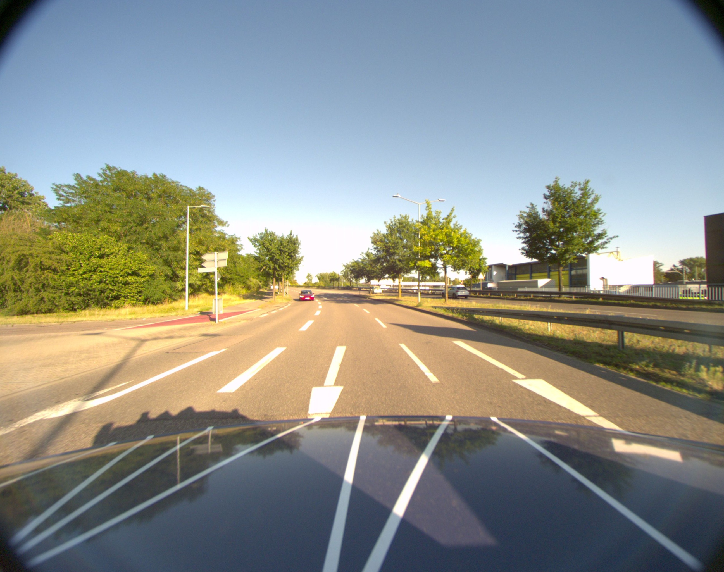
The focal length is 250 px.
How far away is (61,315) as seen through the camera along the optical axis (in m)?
16.2

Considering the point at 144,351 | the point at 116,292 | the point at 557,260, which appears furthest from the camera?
the point at 557,260

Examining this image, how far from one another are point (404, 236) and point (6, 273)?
29074 mm

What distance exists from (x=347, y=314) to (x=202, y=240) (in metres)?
22.0

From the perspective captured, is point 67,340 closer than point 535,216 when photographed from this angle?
Yes

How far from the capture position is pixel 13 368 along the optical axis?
224 inches

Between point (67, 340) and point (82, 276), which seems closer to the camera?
point (67, 340)

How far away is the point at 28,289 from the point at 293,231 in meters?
18.5

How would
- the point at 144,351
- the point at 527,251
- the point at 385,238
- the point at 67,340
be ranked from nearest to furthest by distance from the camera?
the point at 144,351 → the point at 67,340 → the point at 527,251 → the point at 385,238

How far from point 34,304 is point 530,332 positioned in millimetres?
26495

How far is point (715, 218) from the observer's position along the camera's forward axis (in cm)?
1977

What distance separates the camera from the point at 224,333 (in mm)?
10228

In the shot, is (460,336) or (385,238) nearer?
(460,336)

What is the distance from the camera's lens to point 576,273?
34.4m

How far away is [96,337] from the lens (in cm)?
956

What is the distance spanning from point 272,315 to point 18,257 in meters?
14.7

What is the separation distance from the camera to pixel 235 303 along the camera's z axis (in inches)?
1051

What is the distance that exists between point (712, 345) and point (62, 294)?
28670mm

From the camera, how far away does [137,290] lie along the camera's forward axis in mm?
19757

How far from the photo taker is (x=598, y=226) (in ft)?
64.9

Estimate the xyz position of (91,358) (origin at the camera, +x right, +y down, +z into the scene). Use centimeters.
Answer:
(-697, 178, 652)

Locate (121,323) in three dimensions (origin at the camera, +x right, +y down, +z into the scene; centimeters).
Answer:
(-1389, 200, 1461)

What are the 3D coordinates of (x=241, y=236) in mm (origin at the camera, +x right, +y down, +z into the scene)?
(-17175, -7293, 35688)
